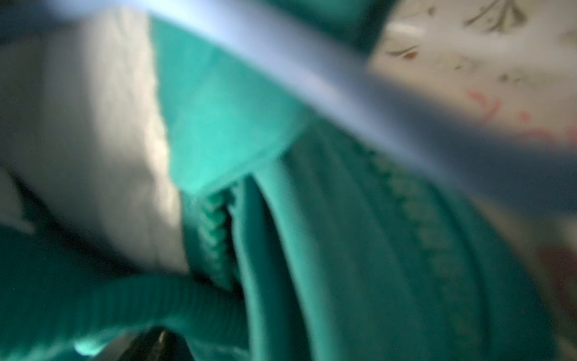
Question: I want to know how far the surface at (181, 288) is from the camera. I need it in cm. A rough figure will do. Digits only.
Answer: 8

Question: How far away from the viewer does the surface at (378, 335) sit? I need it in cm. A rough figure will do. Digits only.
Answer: 7

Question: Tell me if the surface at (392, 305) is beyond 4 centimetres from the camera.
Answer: Yes

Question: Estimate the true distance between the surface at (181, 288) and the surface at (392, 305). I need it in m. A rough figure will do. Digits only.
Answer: 0.07

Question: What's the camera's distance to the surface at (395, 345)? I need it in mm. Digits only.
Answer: 69

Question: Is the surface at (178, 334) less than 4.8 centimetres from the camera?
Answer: No

